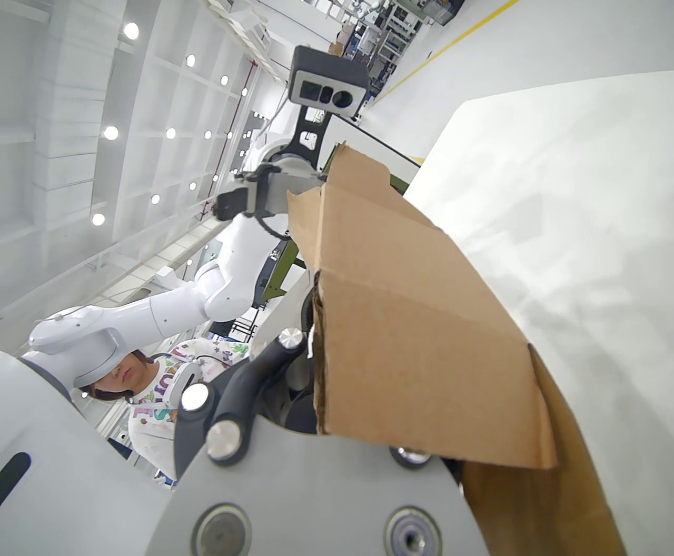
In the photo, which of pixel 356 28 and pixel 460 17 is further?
pixel 356 28

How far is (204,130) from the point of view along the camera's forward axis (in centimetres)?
505.8

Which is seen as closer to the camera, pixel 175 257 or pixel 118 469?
pixel 118 469

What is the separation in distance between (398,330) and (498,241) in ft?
0.852

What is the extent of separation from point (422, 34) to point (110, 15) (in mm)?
3756

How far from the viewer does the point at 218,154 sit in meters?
5.727

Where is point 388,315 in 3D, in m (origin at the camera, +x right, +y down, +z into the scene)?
(0.016, 0.015, 0.072)

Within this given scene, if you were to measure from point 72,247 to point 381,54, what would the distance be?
5438 millimetres

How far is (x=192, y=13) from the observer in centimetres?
348.3

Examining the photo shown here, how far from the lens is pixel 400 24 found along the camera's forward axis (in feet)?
8.842

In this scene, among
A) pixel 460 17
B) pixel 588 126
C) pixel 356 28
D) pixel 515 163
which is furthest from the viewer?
pixel 356 28

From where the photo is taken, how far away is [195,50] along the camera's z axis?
389.8 centimetres

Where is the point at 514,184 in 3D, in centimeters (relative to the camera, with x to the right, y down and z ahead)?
(20.7, -8.8, 27.4)

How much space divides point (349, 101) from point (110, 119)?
515.8 centimetres

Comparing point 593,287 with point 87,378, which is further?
point 87,378

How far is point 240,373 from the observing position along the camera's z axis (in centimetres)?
7.1

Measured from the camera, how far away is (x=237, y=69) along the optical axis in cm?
493.8

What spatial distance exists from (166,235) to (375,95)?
16.422 feet

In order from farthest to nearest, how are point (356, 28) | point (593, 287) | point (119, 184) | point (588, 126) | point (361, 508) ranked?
1. point (119, 184)
2. point (356, 28)
3. point (588, 126)
4. point (593, 287)
5. point (361, 508)

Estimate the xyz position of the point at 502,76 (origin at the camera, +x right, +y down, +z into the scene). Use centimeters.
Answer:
(81.8, -89.4, 112.3)

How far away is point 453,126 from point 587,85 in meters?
0.240

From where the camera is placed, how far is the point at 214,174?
233.83 inches

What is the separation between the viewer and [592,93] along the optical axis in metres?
0.214
